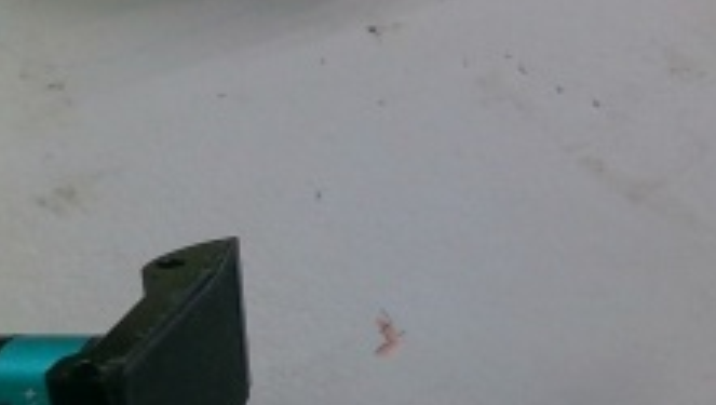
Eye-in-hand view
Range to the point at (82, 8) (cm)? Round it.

29

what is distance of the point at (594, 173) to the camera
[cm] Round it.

22

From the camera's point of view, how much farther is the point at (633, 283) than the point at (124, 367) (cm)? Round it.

12

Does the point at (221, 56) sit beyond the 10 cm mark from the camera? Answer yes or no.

Yes.

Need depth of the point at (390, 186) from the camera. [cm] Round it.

22

